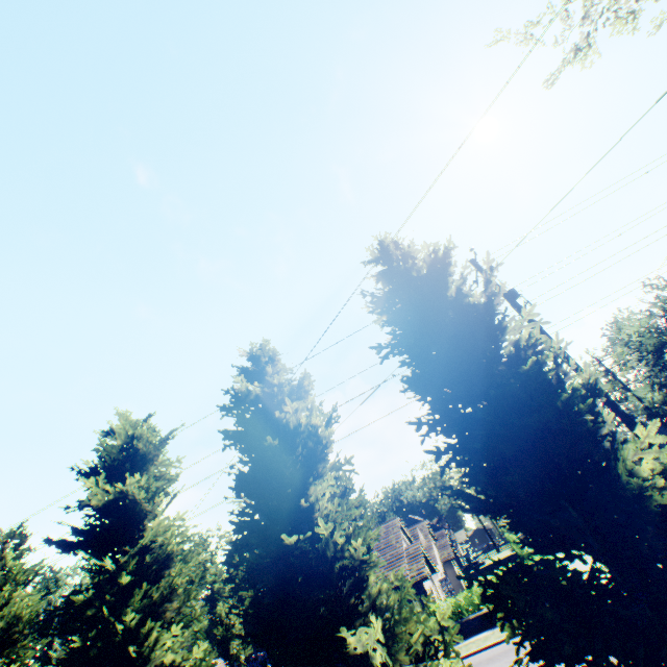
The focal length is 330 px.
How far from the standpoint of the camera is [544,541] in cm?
667

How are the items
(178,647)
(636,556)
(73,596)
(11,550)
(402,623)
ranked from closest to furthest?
1. (636,556)
2. (402,623)
3. (73,596)
4. (178,647)
5. (11,550)

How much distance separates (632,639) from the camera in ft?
15.0

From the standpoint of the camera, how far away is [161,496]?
36.9 ft

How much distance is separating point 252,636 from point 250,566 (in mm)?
1128

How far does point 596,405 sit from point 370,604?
6.16 meters

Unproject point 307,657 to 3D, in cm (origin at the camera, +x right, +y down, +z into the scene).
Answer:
(-51, 645, 664)

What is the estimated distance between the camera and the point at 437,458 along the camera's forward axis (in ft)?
24.4

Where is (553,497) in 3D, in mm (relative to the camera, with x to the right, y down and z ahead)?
(4234, 3153, 6406)

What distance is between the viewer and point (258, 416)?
9383mm

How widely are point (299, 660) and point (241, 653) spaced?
51.4 m

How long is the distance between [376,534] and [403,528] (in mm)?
26671

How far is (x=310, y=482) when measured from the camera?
7.91 m

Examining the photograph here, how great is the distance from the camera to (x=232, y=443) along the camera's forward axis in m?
8.67

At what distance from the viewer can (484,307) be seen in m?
7.85

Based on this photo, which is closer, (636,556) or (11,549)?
(636,556)

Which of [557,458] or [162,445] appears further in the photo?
[162,445]

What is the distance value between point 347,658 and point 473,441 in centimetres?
466

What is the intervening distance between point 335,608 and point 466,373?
19.5 ft

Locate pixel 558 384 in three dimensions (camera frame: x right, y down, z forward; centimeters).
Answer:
(486, 109, 721)

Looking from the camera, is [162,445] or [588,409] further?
[162,445]

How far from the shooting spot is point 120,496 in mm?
10211

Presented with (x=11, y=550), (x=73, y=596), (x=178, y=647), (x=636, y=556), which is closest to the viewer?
(x=636, y=556)
